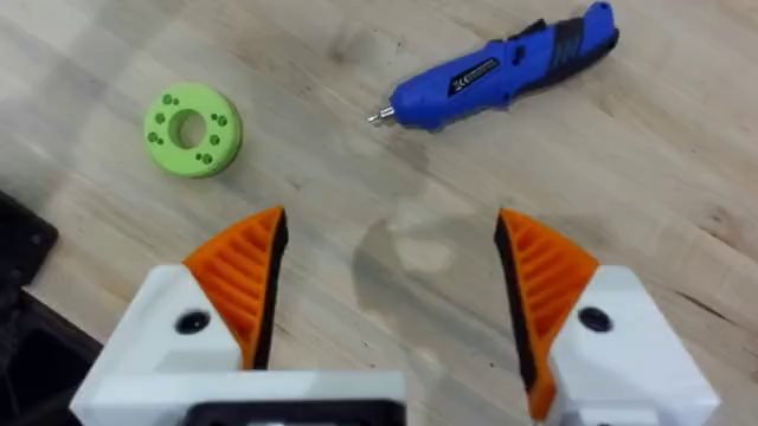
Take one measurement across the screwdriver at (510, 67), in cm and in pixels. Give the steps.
Physical size ≈ 20.3 cm
Edges: (393, 120), (613, 22)
Size in pixels = sqrt((613 - 393)^2 + (120 - 22)^2) = 241 px
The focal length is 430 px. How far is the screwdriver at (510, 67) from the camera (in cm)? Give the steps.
Depth = focal length * physical size / size in pixels = 430 * 20.3 / 241 = 36.2 cm
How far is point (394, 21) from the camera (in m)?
0.417
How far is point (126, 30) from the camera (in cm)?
43.6
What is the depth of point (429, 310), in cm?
41.3
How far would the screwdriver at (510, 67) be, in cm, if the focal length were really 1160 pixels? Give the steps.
Depth = focal length * physical size / size in pixels = 1160 * 20.3 / 241 = 97.7 cm
